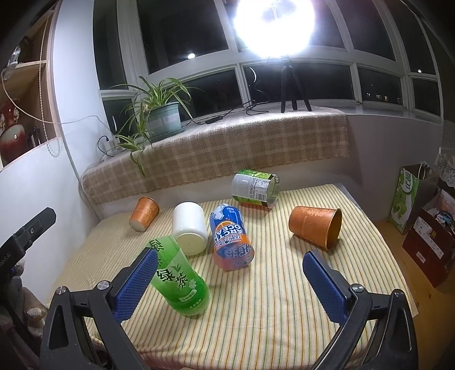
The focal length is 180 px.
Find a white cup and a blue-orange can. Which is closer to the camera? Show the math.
White cup: pixel (190, 228), depth ≈ 30.5 cm
Blue-orange can: pixel (230, 237), depth ≈ 26.8 cm
Compare the depths: 26.8 < 30.5
Answer: blue-orange can
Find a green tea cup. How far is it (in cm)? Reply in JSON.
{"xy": [177, 280], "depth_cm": 17.9}
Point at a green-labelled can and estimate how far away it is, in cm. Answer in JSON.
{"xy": [254, 189], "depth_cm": 38.7}
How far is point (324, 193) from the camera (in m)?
0.409
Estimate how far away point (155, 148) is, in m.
0.454
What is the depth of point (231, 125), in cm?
42.2
